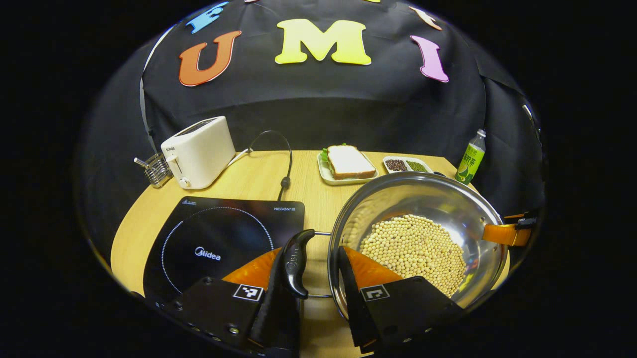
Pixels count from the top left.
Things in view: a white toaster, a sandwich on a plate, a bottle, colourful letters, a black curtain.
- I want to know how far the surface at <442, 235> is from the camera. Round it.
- About 17 cm
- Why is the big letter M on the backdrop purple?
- The big letter M is actually yellow, not purple.
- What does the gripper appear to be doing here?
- It seems to be handling a metal pan of pale beans by its handle next to a cooktop.
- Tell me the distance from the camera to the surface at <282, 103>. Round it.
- About 46 cm
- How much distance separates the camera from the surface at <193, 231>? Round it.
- About 18 cm
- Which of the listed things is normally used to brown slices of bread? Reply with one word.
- Toaster
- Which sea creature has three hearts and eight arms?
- An octopus
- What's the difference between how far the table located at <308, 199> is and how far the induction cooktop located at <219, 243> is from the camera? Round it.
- About 15 cm
